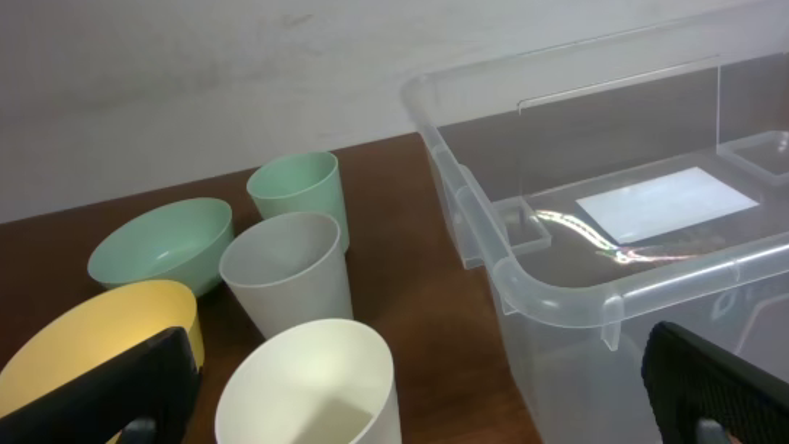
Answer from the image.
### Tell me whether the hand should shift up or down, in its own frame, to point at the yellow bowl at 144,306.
down

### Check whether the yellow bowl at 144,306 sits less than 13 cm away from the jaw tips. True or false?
False.

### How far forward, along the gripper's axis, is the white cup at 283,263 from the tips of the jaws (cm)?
20.2

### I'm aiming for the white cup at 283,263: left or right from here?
left

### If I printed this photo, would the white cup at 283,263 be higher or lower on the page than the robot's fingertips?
Higher.

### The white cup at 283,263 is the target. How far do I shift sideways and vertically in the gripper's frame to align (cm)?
left by 10.0, down by 12.4

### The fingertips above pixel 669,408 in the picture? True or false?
True.

